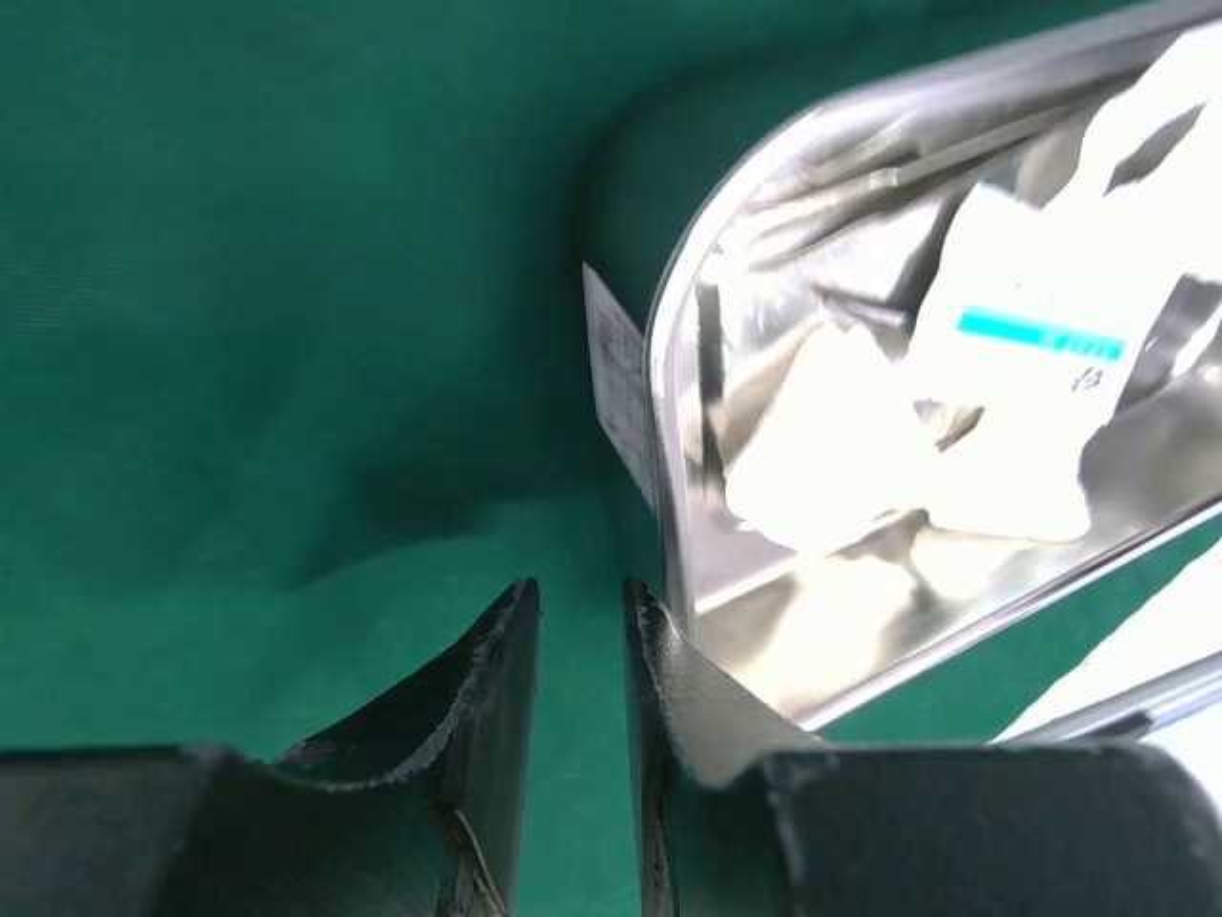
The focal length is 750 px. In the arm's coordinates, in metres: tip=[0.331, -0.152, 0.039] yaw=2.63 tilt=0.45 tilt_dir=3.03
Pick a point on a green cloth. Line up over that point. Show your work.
Green cloth: at (298, 419)
Going straight down, the gripper lands at: (541, 513)
Gap right in the picture ~ -0.042 m
Gap up in the picture ~ 0.038 m
Picture right, in the arm's axes = (cos(yaw), sin(yaw)) = (cos(2.63), sin(2.63)) = (-0.872, 0.490)
Picture up, in the arm's axes = (-sin(yaw), cos(yaw)) = (-0.490, -0.872)
Move = gap right * picture right + gap up * picture up = -0.042 * (-0.872, 0.490) + 0.038 * (-0.490, -0.872) = (0.018, -0.054) m
Target = tip + move = (0.331, -0.152) + (0.018, -0.054) = (0.349, -0.206) m
Distance to move = sqrt(0.018**2 + (-0.054)**2) = 0.057 m
Lined up before moving (within 0.02 m)? 0.057 >= 0.02, so no
